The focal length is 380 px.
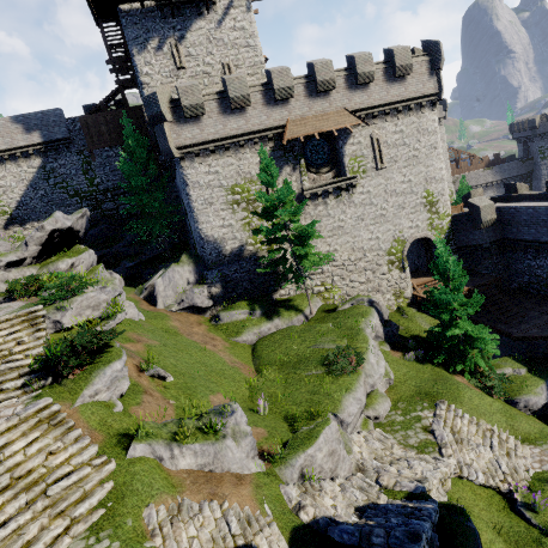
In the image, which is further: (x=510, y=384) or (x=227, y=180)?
(x=227, y=180)

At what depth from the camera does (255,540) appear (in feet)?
29.3

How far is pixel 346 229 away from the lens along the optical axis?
92.1 ft

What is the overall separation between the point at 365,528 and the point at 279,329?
14.5 meters

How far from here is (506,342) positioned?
26092 mm

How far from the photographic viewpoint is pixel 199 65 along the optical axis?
2863 centimetres

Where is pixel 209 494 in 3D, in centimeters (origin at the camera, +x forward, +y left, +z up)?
(972, 159, -546)

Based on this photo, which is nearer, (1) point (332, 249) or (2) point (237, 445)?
(2) point (237, 445)

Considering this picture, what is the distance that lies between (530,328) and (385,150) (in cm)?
1539

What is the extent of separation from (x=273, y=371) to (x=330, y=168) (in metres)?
15.5

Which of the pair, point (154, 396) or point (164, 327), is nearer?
point (154, 396)

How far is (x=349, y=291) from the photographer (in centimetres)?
2812

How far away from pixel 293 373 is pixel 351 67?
20.8 m

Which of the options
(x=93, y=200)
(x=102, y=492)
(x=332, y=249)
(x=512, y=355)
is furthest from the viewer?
(x=93, y=200)

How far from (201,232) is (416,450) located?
17467mm

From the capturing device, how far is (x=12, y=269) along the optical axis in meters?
22.0

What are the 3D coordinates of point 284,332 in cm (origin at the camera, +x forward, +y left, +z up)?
(2265, -59, -337)

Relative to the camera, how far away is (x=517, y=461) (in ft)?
54.4

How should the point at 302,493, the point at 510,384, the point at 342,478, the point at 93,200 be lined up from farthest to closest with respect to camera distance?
the point at 93,200 → the point at 510,384 → the point at 342,478 → the point at 302,493

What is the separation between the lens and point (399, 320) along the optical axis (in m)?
27.1

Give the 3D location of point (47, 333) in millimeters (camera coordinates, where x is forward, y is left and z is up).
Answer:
(13370, 7867, -2032)

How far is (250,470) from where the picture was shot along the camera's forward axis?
1106 centimetres

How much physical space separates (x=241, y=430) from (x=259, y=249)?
16311 millimetres
